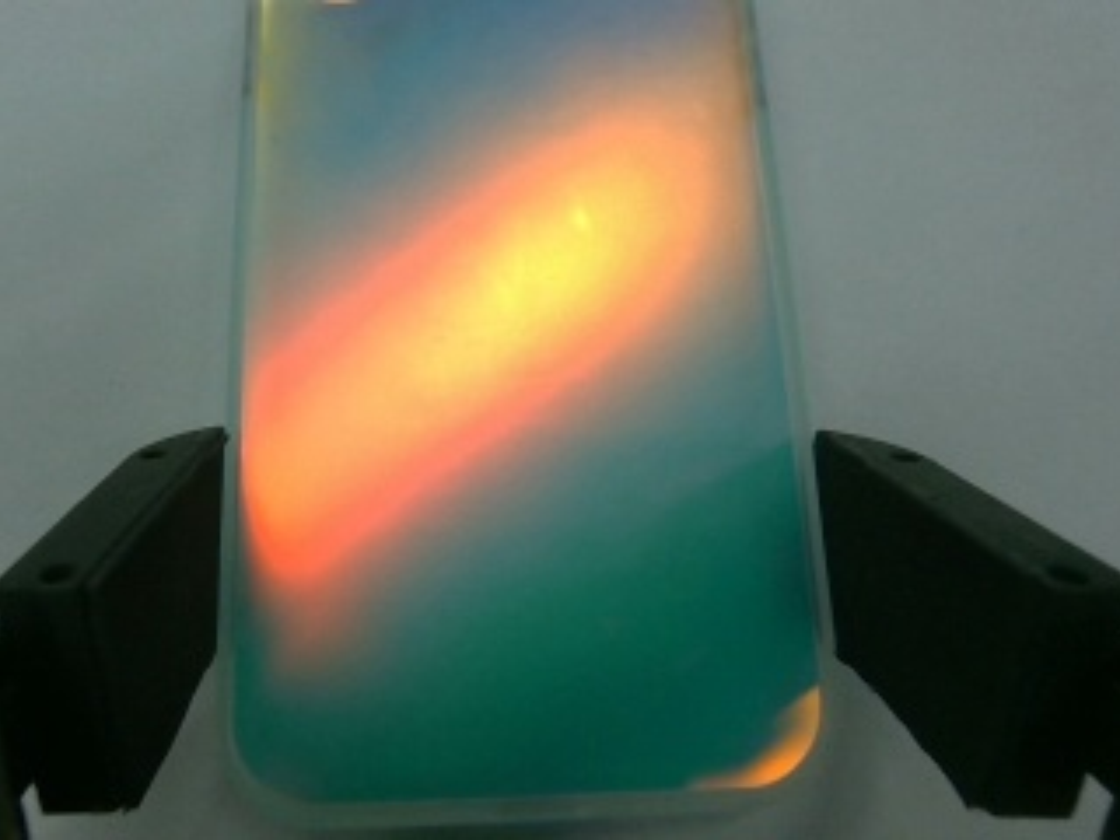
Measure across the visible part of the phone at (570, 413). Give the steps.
Physical span ≈ 6.8 cm
Edge pixels: (239, 413), (796, 413)
Apparent span = 796 − 239 = 557 px
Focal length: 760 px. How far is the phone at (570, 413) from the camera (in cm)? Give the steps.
Depth = focal length × physical span / apparent span = 760 × 6.8 / 557 = 9.3 cm
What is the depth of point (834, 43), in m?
0.125
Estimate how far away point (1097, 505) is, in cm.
10.7
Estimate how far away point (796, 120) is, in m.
0.121
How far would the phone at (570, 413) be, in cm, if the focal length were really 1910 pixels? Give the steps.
Depth = focal length × physical span / apparent span = 1910 × 6.8 / 557 = 23.3 cm
